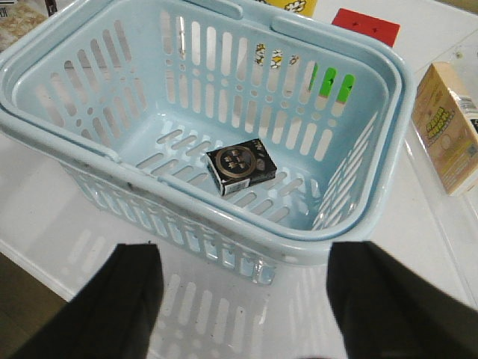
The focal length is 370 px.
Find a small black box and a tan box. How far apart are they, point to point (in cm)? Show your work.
Small black box: at (243, 164), depth ≈ 43.9 cm
Tan box: at (445, 114), depth ≈ 45.9 cm
Gap across the image ≈ 25.9 cm
Depth gap = 45.9 − 43.9 = 2.0 cm
Straight-line distance = √(gap across the image² + depth gap²) = √(25.9² + 2.0²) = 26.0 cm
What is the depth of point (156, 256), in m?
0.107
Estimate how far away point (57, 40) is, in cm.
32.5
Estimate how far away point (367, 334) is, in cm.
8.1
